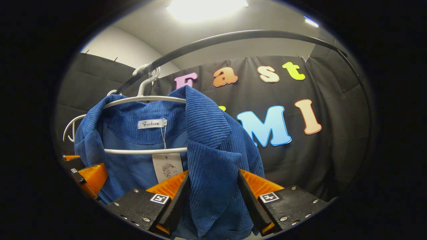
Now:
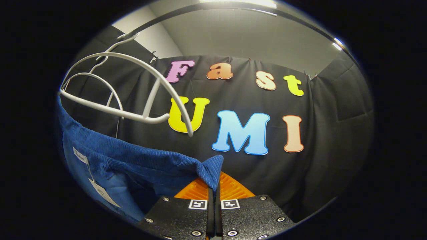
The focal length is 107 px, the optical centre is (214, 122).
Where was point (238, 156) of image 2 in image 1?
[266, 150]
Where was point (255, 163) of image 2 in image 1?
[283, 152]
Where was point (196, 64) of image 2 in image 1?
[199, 75]
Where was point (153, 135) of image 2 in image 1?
hidden
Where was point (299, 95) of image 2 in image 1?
[301, 79]
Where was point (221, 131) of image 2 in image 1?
[245, 132]
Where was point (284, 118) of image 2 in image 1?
[296, 104]
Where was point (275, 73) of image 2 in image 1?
[273, 64]
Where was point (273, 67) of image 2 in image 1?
[269, 59]
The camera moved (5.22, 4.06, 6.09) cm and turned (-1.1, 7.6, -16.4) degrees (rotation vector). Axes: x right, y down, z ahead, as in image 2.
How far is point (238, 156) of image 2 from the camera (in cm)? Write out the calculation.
Match in image 1: (266, 150)
Lens distortion: too large to triangulate
Depth ≈ 59.0 cm
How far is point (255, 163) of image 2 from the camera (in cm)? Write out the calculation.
Match in image 1: (283, 152)
Lens distortion: too large to triangulate
Depth ≈ 55.7 cm
